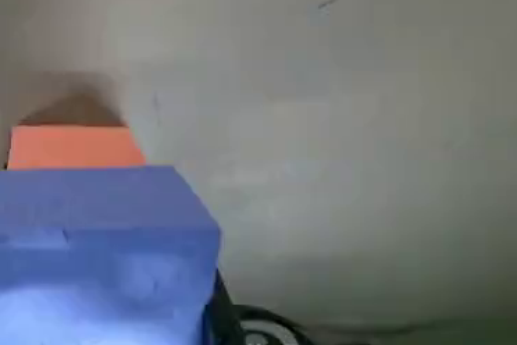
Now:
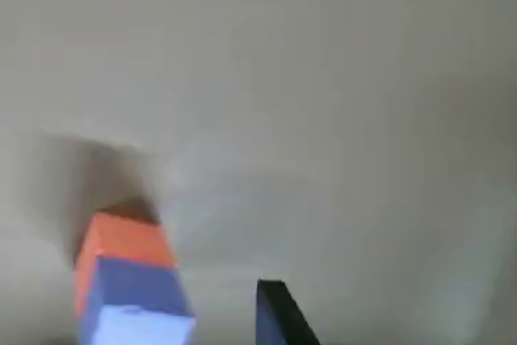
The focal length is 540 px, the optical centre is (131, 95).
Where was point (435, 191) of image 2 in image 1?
out of view
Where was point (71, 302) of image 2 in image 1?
hidden
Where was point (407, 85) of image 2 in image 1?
out of view
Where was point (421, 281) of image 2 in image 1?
out of view
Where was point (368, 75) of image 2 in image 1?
out of view
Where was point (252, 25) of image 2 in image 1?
out of view
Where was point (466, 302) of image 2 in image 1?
out of view
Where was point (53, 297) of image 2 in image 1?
out of view
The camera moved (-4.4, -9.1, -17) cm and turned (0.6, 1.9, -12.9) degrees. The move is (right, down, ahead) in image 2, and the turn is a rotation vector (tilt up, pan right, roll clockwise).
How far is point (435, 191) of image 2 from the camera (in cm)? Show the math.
In image 1: out of view, so can't triangulate
Depth ≈ 47.7 cm
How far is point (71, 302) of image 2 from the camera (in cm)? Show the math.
In image 1: hidden, so can't triangulate
Depth ≈ 45.7 cm
